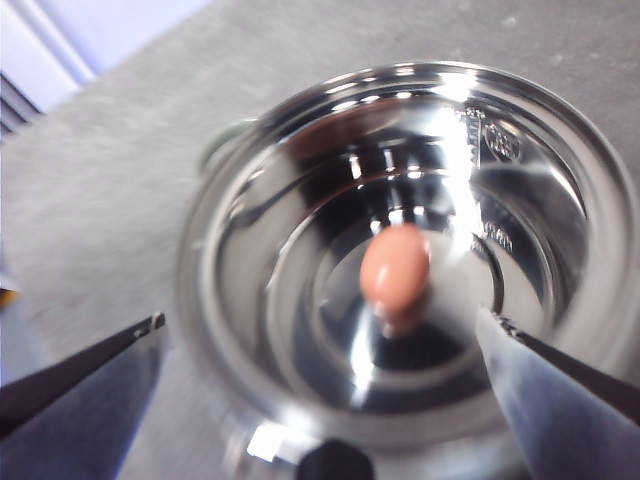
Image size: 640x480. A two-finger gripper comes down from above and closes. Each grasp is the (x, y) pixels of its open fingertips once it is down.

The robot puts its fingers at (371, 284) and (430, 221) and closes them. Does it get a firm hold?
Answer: No

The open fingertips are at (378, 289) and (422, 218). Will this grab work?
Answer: No

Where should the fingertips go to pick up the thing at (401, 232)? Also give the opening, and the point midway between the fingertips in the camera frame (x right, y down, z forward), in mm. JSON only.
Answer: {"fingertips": [[352, 261], [443, 247]], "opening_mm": 62, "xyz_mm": [48, 11, 310]}

